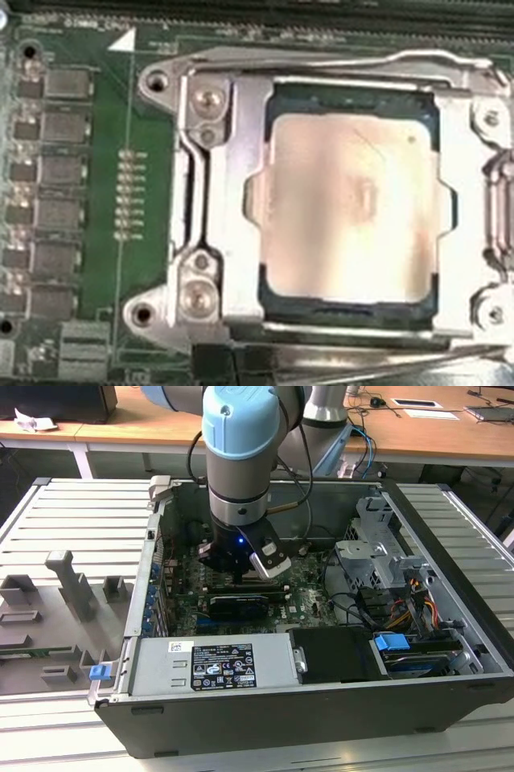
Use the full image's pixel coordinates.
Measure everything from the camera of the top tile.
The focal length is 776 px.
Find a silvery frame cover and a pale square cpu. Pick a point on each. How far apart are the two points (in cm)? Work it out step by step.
Silvery frame cover: pixel (207, 194), depth: about 18.3 cm
Pale square cpu: pixel (353, 194), depth: about 18.1 cm
Gap in the image plane: about 3.4 cm
Depth gap = 18.3 - 18.1 = 0.2 cm
Straight-line distance = sqrt(gap in the image plane^2 + depth gap^2) = sqrt(3.4^2 + 0.2^2) = 3.4 cm
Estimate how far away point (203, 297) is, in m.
0.179
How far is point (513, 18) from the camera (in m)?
0.195
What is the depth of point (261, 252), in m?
0.180
